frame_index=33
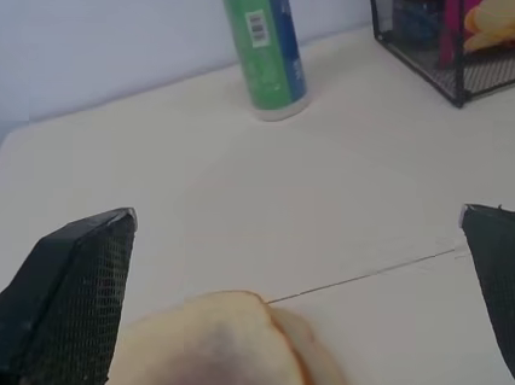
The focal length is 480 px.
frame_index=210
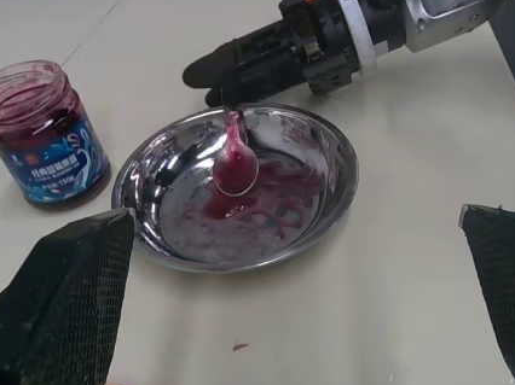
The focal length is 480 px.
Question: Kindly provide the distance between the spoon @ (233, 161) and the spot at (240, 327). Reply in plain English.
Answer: roughly 100 millimetres

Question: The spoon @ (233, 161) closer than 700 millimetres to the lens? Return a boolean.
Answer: True

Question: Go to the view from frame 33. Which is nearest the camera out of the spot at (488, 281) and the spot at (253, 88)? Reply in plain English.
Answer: It's the spot at (488, 281).

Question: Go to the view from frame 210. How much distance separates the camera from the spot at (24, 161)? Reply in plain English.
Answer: Looks like 276 millimetres.

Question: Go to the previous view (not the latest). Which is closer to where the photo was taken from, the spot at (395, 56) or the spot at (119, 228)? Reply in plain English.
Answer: Should be the spot at (119, 228).

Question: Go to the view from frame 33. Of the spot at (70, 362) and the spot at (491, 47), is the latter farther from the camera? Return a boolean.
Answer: True

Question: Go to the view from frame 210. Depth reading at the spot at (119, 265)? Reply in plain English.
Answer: About 93 millimetres from the camera.

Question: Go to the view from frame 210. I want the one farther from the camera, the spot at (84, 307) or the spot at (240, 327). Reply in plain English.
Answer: Looks like the spot at (240, 327).

